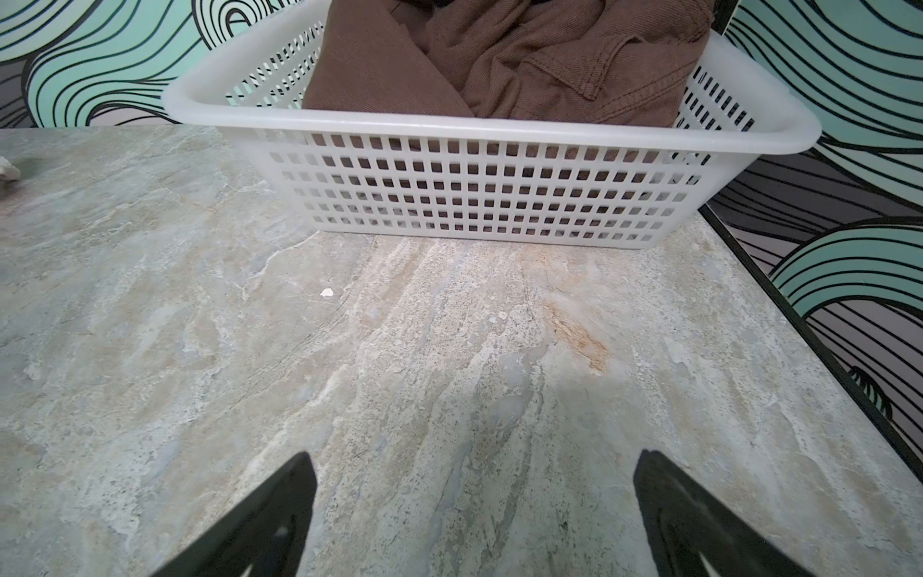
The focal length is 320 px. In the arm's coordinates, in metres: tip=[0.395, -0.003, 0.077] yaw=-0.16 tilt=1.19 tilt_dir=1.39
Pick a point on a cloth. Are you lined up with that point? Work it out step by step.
Cloth: at (565, 61)
Spot straight below the gripper: (463, 513)
Offset right in the picture ≈ 0.070 m
Offset up in the picture ≈ 0.248 m
Picture right, in the arm's axes = (cos(yaw), sin(yaw)) = (cos(-0.16), sin(-0.16)) = (0.987, -0.159)
Picture up, in the arm's axes = (-sin(yaw), cos(yaw)) = (0.159, 0.987)
Move = offset right × picture right + offset up × picture up = 0.070 × (0.987, -0.159) + 0.248 × (0.159, 0.987) = (0.109, 0.234) m
Target = tip + move = (0.395, -0.003) + (0.109, 0.234) = (0.504, 0.231) m
Distance to move = √(0.109² + 0.234²) = 0.258 m
Lined up (within 0.02 m)? 0.258 ≥ 0.02, so no
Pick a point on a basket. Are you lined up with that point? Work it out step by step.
Basket: at (559, 183)
Spot straight below the gripper: (463, 513)
Offset right in the picture ≈ 0.056 m
Offset up in the picture ≈ 0.150 m
Picture right, in the arm's axes = (cos(yaw), sin(yaw)) = (cos(-0.16), sin(-0.16)) = (0.987, -0.159)
Picture up, in the arm's axes = (-sin(yaw), cos(yaw)) = (0.159, 0.987)
Move = offset right × picture right + offset up × picture up = 0.056 × (0.987, -0.159) + 0.150 × (0.159, 0.987) = (0.079, 0.139) m
Target = tip + move = (0.395, -0.003) + (0.079, 0.139) = (0.474, 0.136) m
Distance to move = √(0.079² + 0.139²) = 0.160 m
Lined up (within 0.02 m)? 0.160 ≥ 0.02, so no
